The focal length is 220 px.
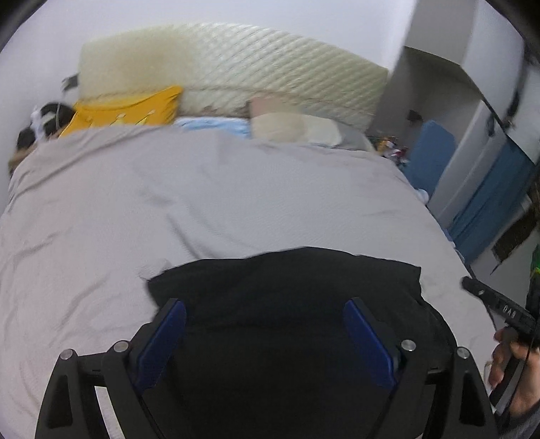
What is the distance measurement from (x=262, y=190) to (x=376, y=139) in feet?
3.643

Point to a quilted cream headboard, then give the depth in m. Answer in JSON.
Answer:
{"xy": [233, 70], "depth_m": 0.890}

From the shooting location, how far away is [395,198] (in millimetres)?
749

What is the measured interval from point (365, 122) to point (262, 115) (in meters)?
0.705

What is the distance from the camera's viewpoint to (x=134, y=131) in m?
0.669

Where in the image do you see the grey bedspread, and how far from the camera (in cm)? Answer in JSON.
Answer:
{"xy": [162, 212], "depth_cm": 46.7}

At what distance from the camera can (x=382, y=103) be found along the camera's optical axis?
1.120 metres

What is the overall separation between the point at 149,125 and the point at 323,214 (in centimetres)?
72.9

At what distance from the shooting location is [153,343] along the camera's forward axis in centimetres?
7.0

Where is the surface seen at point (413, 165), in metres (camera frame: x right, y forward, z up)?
(0.757, 0.948, 0.306)

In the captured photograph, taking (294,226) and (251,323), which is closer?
(251,323)

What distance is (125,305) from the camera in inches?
11.97

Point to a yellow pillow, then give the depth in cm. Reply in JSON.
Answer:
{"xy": [127, 109], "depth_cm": 75.9}

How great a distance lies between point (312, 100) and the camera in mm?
1059

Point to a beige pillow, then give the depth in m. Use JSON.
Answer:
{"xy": [290, 127], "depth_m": 0.891}

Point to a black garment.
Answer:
[283,286]

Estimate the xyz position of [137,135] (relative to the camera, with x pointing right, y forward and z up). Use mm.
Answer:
(-497, 670, 329)

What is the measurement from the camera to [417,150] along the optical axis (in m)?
0.890

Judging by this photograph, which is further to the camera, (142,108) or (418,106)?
(418,106)

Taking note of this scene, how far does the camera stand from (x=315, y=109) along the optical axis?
1.094m

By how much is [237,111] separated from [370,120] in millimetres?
825
